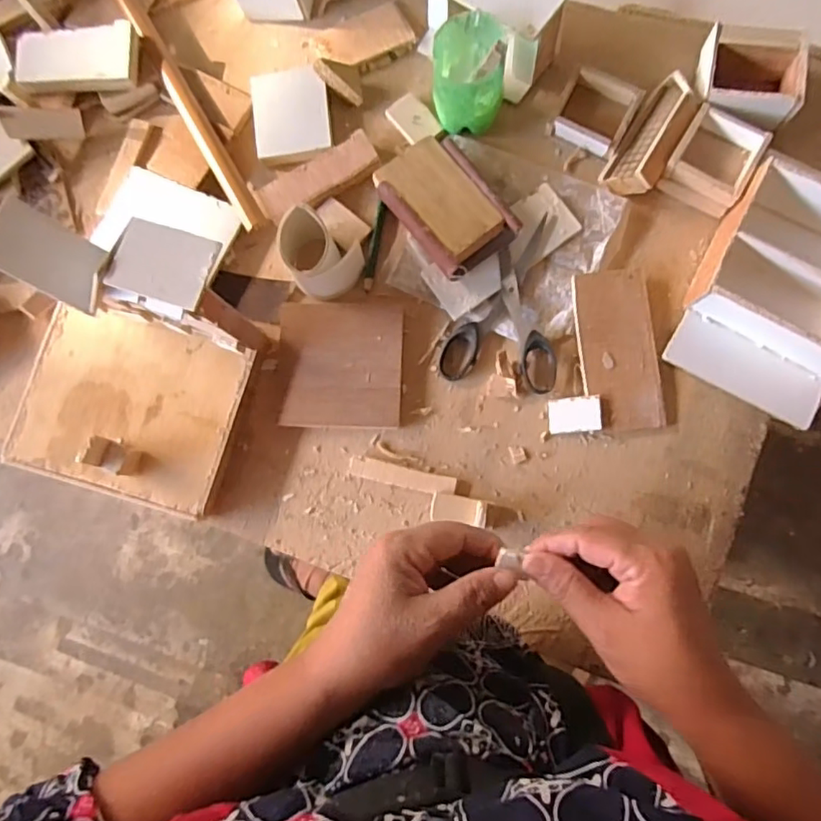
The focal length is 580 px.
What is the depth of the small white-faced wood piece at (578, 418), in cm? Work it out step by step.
Edges: (547, 415), (602, 415)
Physical size: about 4.3 cm
Size in the image = 602 - 547 = 55 px
Depth = focal length * physical size / size in the image = 580 * 4.3 / 55 = 45.3 cm
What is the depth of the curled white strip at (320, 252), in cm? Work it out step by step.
Edges: (278, 227), (357, 282)
Physical size: about 7.8 cm
Size in the image = sqrt((357 - 278)^2 + (282 - 227)^2) = 96 px
Depth = focal length * physical size / size in the image = 580 * 7.8 / 96 = 47.1 cm
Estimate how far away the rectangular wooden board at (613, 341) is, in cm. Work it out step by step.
Edges: (606, 270), (631, 431)
Physical size: about 13.0 cm
Size in the image = sqrt((631 - 606)^2 + (431 - 270)^2) = 163 px
Depth = focal length * physical size / size in the image = 580 * 13.0 / 163 = 46.3 cm
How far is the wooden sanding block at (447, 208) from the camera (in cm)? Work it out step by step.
Edges: (406, 148), (492, 255)
Physical size: about 11.3 cm
Size in the image = sqrt((492 - 406)^2 + (255 - 148)^2) = 137 px
Depth = focal length * physical size / size in the image = 580 * 11.3 / 137 = 47.8 cm
